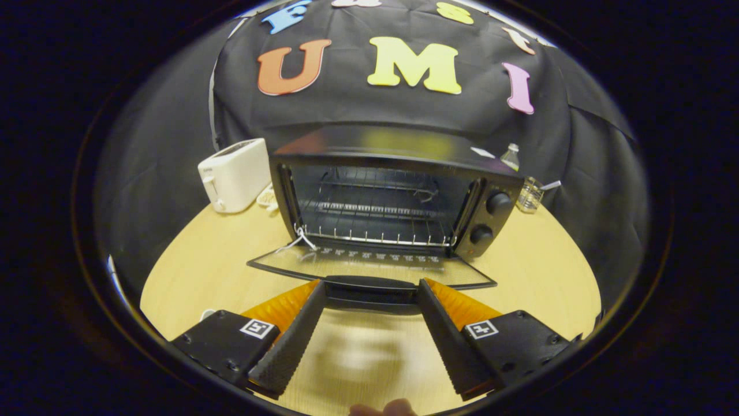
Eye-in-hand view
the surface at (398,279) z distance from camera (cm): 25.5
the surface at (399,326) range from camera (cm): 18.5
the surface at (505,173) depth from viewpoint (cm): 17.3
the surface at (393,82) depth estimate (cm): 45.5
more distant of the surface at (247,222) / the surface at (488,272): surface at (247,222)
the surface at (418,320) distance to camera (cm): 19.2
